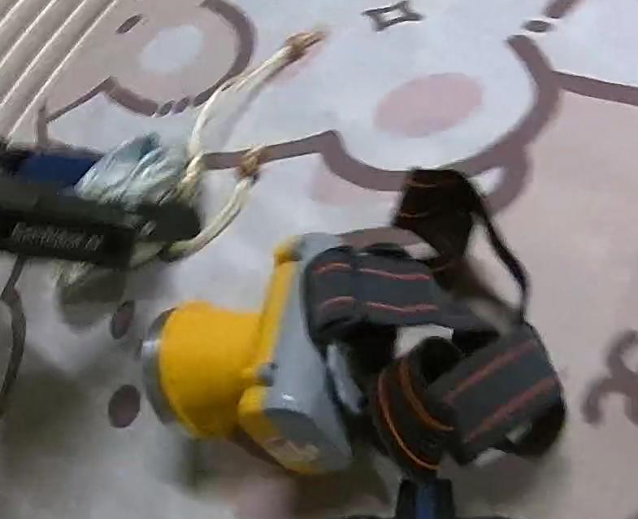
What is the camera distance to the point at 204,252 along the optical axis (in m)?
0.257

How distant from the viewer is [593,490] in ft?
0.424

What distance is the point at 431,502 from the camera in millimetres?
101

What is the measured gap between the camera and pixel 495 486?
0.146 m

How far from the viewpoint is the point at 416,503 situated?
0.334ft

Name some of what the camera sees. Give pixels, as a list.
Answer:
- headlamp [287,382]

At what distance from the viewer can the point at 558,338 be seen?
0.160 m
